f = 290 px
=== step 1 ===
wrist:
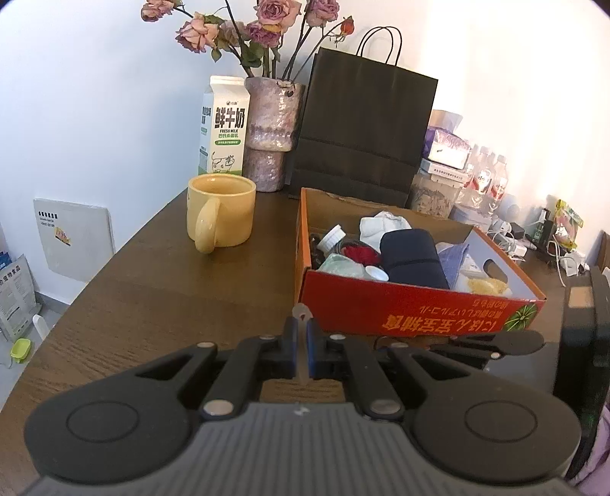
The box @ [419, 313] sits 10 inches from the camera.
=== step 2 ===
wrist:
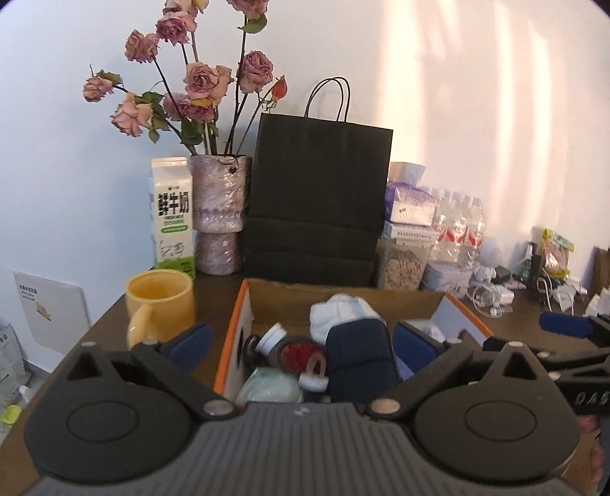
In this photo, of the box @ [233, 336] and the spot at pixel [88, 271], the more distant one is the spot at pixel [88, 271].
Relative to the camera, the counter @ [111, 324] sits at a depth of 14 inches.
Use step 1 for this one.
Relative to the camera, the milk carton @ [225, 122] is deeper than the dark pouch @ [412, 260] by 6 inches.
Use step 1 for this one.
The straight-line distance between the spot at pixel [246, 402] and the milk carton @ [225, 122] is 20 inches.
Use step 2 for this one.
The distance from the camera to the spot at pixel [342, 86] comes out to 22 inches.
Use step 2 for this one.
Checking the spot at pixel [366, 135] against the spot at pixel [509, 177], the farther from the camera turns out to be the spot at pixel [509, 177].
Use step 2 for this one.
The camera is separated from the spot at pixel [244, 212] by 22 inches.
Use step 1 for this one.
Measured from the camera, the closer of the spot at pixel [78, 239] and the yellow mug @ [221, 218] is the yellow mug @ [221, 218].
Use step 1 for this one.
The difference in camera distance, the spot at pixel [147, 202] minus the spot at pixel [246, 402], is 26 inches.
